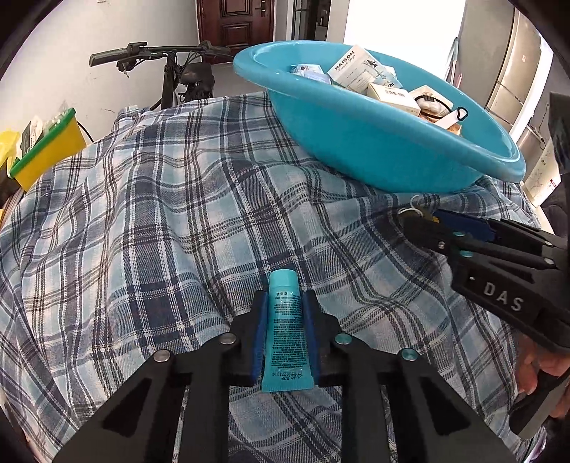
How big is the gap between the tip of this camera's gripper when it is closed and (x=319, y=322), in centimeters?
4.1

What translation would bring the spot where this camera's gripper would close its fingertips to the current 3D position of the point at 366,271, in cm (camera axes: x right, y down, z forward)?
(5.7, -1.3, 1.3)

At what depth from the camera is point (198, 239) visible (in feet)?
0.50

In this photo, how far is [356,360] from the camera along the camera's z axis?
6.5cm

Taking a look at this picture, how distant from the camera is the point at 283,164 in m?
0.17

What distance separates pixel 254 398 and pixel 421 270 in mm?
143

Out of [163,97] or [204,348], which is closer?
[204,348]

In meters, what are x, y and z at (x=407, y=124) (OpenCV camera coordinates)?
(0.060, -0.057, 0.085)

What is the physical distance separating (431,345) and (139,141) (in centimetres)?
31.6

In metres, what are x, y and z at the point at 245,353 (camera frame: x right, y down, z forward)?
(-0.015, 0.043, 0.075)

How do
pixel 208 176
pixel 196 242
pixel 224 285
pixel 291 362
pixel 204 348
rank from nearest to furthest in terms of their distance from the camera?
pixel 204 348
pixel 291 362
pixel 224 285
pixel 196 242
pixel 208 176

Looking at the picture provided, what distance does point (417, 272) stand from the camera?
0.472 feet

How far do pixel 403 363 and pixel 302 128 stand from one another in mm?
173

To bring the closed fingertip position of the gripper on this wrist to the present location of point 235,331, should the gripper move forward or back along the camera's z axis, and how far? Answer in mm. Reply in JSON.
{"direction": "back", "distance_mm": 42}

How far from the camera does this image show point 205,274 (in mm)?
135

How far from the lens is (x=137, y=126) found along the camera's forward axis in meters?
0.22

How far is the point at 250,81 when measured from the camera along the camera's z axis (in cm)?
11.9

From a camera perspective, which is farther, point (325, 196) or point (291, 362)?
point (325, 196)

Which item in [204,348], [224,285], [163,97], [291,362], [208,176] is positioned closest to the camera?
[204,348]

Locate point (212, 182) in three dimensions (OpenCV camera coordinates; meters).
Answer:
(-0.062, -0.051, 0.179)

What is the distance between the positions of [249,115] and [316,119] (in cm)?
15.6

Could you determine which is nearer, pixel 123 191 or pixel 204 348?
pixel 204 348

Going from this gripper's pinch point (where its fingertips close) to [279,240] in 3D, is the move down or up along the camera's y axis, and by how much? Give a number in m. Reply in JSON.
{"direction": "up", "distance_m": 0.035}

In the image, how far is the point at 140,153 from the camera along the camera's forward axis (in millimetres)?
177

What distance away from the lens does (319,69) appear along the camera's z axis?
0.797ft

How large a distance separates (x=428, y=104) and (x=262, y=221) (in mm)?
233

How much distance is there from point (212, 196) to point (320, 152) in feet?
0.33
